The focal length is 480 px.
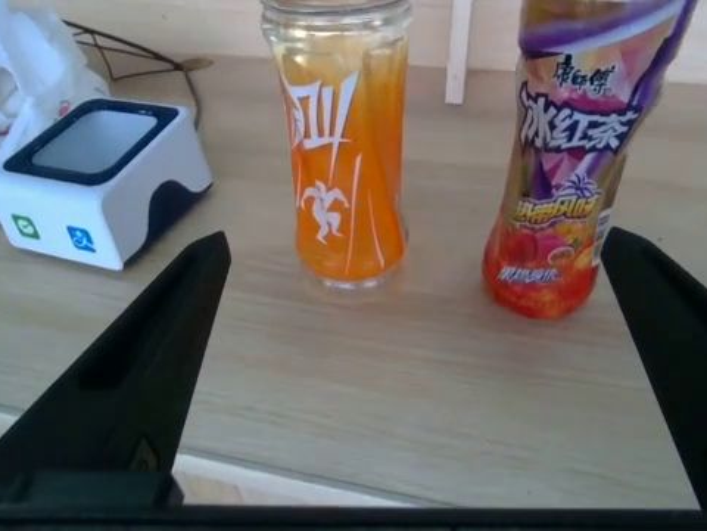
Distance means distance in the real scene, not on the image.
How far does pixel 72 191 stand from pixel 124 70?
16.02 inches

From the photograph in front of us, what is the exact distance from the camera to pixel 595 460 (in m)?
0.216

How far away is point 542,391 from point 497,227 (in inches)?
3.60

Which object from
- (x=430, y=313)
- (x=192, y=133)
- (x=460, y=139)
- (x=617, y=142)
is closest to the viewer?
(x=617, y=142)

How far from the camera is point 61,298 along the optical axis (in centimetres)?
32.4

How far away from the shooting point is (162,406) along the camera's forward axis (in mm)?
87

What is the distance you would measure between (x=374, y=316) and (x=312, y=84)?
13.9 cm

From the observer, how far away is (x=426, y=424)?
0.238 m

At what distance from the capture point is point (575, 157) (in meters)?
0.203

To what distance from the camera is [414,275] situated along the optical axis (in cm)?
31.5

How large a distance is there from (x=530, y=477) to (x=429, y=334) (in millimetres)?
93

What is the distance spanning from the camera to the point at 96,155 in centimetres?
33.7

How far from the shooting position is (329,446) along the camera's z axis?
9.22 inches

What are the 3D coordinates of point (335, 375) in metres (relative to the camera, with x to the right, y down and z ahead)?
(-0.009, 0.060, 0.264)

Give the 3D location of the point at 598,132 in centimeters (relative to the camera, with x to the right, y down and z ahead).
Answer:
(10.1, -5.5, 19.2)

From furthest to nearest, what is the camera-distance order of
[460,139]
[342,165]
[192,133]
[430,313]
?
1. [460,139]
2. [192,133]
3. [430,313]
4. [342,165]

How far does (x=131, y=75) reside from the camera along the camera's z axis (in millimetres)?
624

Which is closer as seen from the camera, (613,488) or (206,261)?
(206,261)

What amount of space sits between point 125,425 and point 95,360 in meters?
0.014

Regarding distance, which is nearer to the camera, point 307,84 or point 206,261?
point 206,261

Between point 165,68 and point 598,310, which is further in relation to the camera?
point 165,68

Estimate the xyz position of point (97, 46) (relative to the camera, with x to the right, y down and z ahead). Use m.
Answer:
(-0.340, -0.292, 0.665)

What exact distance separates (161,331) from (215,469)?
0.557 feet
